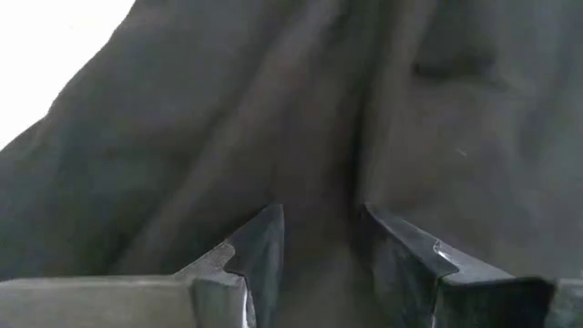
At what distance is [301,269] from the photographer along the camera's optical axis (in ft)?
0.355

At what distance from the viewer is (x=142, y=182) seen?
10.3cm

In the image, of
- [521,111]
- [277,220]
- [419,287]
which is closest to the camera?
[419,287]

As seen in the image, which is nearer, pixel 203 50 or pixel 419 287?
pixel 419 287

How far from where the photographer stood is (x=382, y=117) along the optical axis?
4.44 inches

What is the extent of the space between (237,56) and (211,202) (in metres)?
0.054

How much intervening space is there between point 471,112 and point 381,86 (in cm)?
4.2

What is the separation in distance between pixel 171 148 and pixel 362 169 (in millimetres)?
70

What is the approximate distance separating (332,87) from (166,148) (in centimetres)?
6.5

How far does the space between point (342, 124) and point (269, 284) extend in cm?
6.4

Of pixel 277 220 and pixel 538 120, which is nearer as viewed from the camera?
pixel 277 220

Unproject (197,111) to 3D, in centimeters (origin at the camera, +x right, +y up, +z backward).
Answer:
(-3.5, 2.0, -10.6)

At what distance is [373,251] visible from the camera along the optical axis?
3.64 inches

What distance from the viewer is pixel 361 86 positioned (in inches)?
4.53

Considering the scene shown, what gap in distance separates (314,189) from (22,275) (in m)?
0.101

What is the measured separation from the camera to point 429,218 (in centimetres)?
11.7

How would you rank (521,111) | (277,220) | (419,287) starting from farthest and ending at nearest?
(521,111)
(277,220)
(419,287)

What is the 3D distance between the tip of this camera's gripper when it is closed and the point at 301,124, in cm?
3.6

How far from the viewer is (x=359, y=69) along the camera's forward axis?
11.5 centimetres

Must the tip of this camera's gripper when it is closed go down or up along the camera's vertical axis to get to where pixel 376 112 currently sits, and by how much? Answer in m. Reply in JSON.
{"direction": "up", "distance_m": 0.040}

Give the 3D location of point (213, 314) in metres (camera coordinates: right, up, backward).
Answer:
(-0.012, -0.021, -0.043)

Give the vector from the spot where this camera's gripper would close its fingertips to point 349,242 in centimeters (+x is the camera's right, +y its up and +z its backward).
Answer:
(1.1, -1.0, -0.2)

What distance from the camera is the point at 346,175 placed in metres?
0.113

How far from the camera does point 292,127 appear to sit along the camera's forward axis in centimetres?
11.0

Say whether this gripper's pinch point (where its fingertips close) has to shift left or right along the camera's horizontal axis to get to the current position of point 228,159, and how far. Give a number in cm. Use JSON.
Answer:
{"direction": "left", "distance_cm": 3.3}

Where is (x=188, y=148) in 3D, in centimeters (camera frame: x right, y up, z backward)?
(-3.8, 0.7, -10.6)

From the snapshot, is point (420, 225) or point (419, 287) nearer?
point (419, 287)
